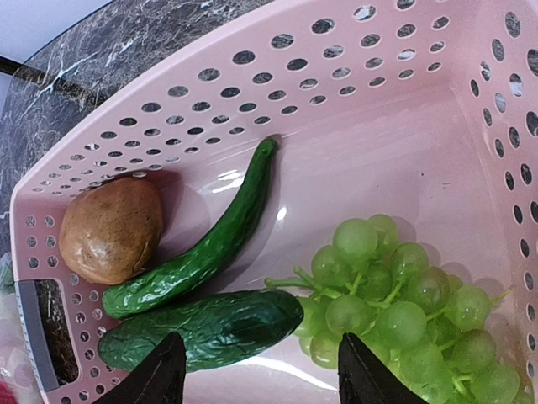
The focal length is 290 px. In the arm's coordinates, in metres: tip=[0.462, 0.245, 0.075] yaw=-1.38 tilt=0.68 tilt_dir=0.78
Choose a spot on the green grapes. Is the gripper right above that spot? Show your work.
Green grapes: at (395, 311)
Where the gripper would land: (277, 336)
Error right in the image ≈ 0.045 m
Error up in the image ≈ 0.012 m
Image right, in the arm's axes = (cos(yaw), sin(yaw)) = (cos(-1.38), sin(-1.38)) = (0.190, -0.982)
Image up, in the arm's axes = (-sin(yaw), cos(yaw)) = (0.982, 0.190)
Move = error right × image right + error up × image up = 0.045 × (0.190, -0.982) + 0.012 × (0.982, 0.190) = (0.020, -0.042) m
New position = tip + move = (0.462, 0.245) + (0.020, -0.042) = (0.482, 0.203) m
Length of the move = √(0.020² + (-0.042)²) = 0.047 m
Lined up (within 0.02 m)? 0.047 ≥ 0.02, so no
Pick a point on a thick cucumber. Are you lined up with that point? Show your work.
Thick cucumber: at (202, 328)
Where the gripper would land: (277, 336)
Error right in the image ≈ -0.036 m
Error up in the image ≈ -0.001 m
Image right, in the arm's axes = (cos(yaw), sin(yaw)) = (cos(-1.38), sin(-1.38)) = (0.190, -0.982)
Image up, in the arm's axes = (-sin(yaw), cos(yaw)) = (0.982, 0.190)
Move = error right × image right + error up × image up = -0.036 × (0.190, -0.982) + (-0.001) × (0.982, 0.190) = (-0.008, 0.035) m
New position = tip + move = (0.462, 0.245) + (-0.008, 0.035) = (0.454, 0.280) m
Length of the move = √((-0.008)² + 0.035²) = 0.036 m
Lined up (within 0.02 m)? 0.036 ≥ 0.02, so no
